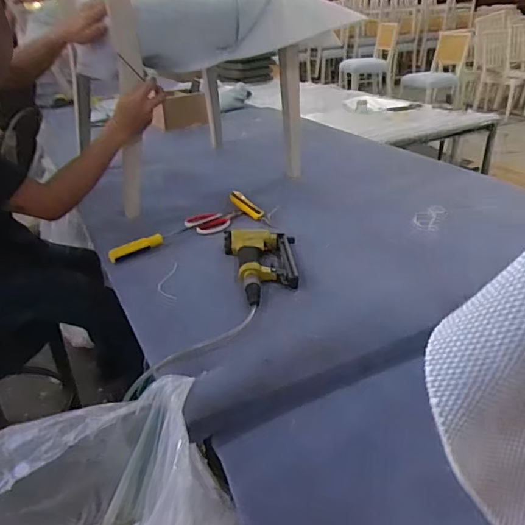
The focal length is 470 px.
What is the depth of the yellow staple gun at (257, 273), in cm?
87.9
